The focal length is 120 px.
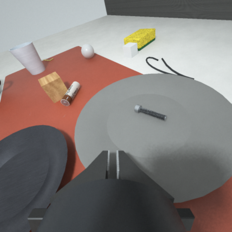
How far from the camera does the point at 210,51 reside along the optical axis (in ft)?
0.924

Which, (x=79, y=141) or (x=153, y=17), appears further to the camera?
(x=153, y=17)

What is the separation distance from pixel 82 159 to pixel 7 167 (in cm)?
12.6

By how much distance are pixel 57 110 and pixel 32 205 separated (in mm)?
167

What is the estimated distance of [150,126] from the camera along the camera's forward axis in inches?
6.63

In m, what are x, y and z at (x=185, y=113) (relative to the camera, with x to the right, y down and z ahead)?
(0.099, -0.004, 0.171)

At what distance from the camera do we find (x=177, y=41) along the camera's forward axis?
361 millimetres

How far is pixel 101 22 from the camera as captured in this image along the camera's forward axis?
2.920 feet

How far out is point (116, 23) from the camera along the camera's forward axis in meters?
0.738

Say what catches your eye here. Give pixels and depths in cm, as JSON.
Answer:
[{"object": "battery", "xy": [70, 94], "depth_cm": 25.2}, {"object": "bolt", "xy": [149, 112], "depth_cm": 17.5}, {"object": "block", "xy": [53, 86], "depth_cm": 25.1}, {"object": "ball", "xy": [87, 51], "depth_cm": 38.5}, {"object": "plate", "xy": [158, 144], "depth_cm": 14.8}]

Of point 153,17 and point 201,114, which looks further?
point 153,17

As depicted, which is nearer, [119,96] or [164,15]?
[119,96]

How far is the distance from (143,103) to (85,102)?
118mm

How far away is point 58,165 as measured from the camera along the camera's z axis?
0.147 metres

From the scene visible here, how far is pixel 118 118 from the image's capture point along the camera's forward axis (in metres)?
0.192

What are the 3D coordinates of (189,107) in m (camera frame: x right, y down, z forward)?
(0.107, -0.012, 0.174)

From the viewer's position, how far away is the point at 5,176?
16.4 centimetres

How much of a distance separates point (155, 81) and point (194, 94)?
0.068 m
